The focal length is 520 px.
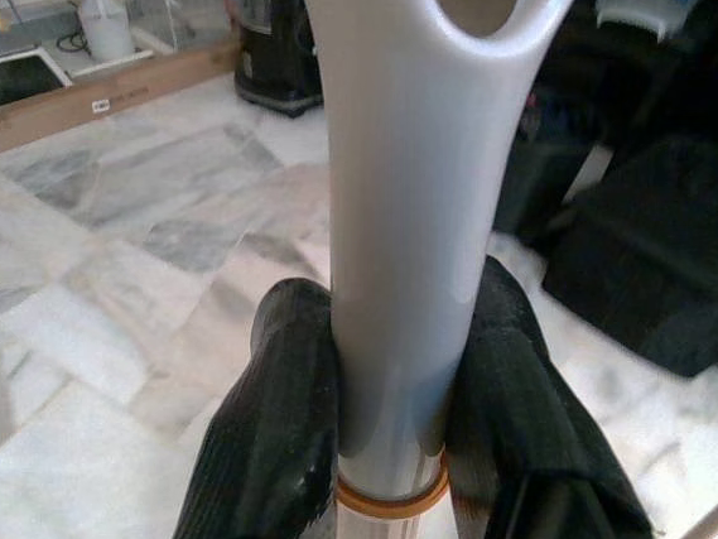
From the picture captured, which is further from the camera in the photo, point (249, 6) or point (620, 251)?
point (249, 6)

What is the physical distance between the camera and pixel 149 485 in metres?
0.780

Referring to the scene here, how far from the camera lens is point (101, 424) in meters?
0.837

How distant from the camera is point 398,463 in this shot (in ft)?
0.280

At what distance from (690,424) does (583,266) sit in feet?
1.103

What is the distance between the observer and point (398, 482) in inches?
3.57

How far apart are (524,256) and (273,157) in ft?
2.302

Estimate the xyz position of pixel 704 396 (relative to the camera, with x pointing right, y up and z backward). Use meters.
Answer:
(0.651, -0.240, -0.956)

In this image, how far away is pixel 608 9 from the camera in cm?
104.5

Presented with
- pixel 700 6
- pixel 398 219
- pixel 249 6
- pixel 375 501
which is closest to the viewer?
pixel 398 219

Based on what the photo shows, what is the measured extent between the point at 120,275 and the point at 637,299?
102.0 cm

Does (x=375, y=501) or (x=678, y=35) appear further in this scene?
(x=678, y=35)

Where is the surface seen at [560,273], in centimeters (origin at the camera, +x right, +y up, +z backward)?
(41.3, -0.8, -104.4)

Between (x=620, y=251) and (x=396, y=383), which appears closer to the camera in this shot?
(x=396, y=383)

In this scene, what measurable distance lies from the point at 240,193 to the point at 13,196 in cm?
53.9

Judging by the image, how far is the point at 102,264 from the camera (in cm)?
106.9

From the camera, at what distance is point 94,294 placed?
1012 mm

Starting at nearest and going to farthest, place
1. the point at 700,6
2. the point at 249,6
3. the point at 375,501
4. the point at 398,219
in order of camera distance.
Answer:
the point at 398,219
the point at 375,501
the point at 700,6
the point at 249,6

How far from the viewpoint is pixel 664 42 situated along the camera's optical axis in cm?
101.3

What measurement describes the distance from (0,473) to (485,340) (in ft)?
3.168

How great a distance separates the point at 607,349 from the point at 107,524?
0.938 m

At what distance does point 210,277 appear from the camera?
1.066 meters

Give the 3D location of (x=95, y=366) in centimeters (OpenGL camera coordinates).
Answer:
(-47.7, -17.6, -90.4)
